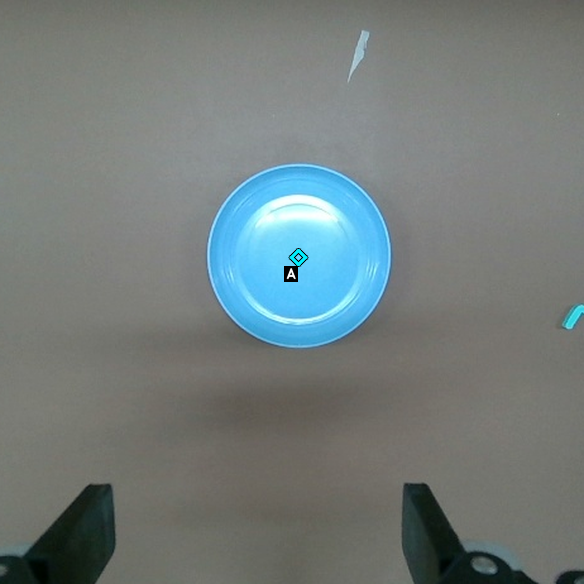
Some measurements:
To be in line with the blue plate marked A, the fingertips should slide 1.9 centimeters to the right.
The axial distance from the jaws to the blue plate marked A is 39.0 centimeters.
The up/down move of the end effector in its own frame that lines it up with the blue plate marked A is 8.6 centimeters up.
